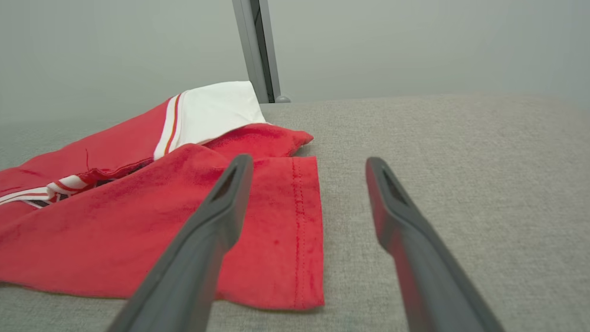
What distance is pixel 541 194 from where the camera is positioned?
0.21 metres

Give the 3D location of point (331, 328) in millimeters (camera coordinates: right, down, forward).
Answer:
(19, 85, 154)

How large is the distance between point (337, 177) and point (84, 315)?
19.0cm

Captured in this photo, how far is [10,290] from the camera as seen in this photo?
0.645 ft

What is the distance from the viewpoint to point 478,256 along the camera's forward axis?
17.4 centimetres

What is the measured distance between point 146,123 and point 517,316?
0.33 m

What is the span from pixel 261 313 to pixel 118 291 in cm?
9.0

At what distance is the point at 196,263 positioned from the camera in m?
0.07

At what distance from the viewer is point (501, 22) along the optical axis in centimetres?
55.2

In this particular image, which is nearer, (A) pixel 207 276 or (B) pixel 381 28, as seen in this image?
(A) pixel 207 276

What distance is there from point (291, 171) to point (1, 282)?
0.21 m

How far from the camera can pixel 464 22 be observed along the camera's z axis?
56.2 centimetres

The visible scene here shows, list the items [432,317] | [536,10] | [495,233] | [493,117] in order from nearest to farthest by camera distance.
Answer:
[432,317], [495,233], [493,117], [536,10]

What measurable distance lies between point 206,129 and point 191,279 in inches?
8.88

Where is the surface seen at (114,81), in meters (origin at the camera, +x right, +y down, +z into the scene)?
(-0.438, -0.207, 0.713)

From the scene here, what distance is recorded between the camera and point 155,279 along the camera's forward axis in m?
0.06

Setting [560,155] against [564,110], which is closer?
[560,155]

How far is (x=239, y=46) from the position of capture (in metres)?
0.64

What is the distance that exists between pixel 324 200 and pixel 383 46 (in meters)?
0.51

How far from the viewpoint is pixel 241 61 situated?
661 mm

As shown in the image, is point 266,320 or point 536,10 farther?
point 536,10

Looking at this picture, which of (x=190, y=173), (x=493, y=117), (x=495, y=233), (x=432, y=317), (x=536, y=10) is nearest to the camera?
(x=432, y=317)

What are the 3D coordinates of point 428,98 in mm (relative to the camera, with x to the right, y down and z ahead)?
(178, -90, 372)
